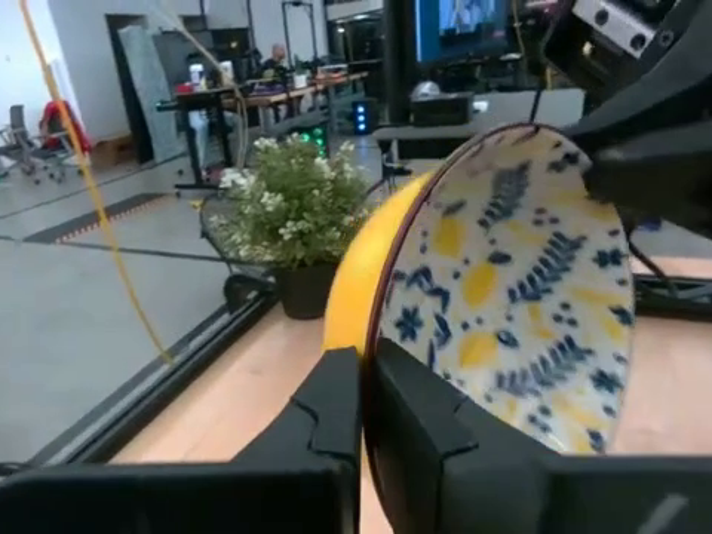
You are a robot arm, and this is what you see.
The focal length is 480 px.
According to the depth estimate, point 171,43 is 4080mm from the camera.
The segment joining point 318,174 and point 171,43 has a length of 4334mm.
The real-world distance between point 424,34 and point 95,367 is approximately 1910mm.
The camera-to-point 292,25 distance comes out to 5144mm.
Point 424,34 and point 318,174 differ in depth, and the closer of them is point 318,174.
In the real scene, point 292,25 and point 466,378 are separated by 5685mm, point to point.
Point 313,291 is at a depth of 577mm.
